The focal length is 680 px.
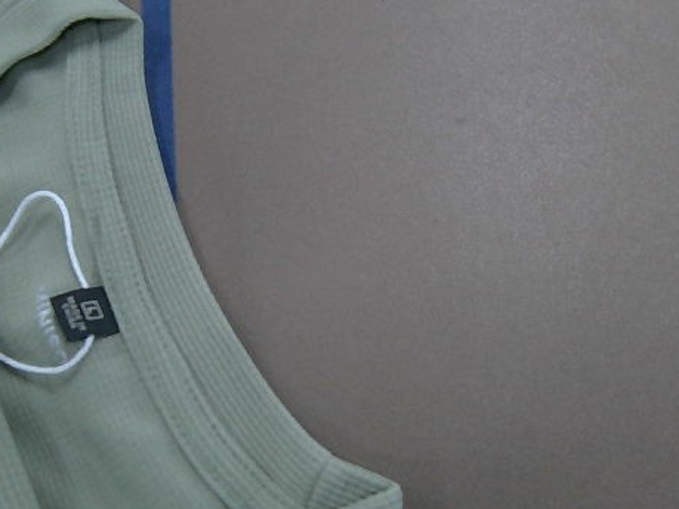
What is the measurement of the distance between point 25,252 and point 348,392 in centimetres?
10.2

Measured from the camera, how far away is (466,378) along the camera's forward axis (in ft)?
0.567

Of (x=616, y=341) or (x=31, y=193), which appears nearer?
(x=616, y=341)

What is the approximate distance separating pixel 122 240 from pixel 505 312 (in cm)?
10.8

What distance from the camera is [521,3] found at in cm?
21.6

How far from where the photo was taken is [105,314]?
0.610ft

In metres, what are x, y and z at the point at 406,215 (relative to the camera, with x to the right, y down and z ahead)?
(0.019, -0.011, 0.193)

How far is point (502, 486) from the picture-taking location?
6.37 inches

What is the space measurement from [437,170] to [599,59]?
60mm

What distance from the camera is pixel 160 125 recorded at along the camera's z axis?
210mm

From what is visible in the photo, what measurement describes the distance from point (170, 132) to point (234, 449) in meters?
0.098

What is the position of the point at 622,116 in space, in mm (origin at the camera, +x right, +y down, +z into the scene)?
(80, -39, 199)

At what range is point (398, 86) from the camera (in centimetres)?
20.8

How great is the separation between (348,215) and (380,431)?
0.199ft

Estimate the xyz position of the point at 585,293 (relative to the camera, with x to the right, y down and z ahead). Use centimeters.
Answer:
(6.4, 1.0, 18.1)

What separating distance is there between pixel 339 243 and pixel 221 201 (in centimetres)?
3.7

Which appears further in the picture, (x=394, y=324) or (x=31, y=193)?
(x=31, y=193)

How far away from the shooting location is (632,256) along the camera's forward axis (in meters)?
0.184

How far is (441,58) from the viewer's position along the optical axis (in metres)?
0.211

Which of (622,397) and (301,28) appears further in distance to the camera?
(301,28)

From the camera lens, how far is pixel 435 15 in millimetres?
217
